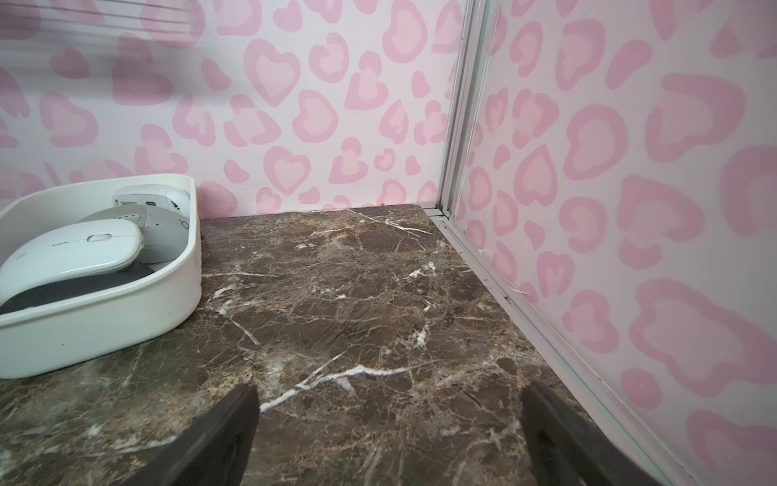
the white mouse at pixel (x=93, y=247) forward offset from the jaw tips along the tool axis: 15.3cm
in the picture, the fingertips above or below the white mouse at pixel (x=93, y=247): below
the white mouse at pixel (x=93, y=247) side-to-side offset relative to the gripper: 26.5cm to the left
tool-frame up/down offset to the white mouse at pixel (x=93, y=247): 2.4cm down
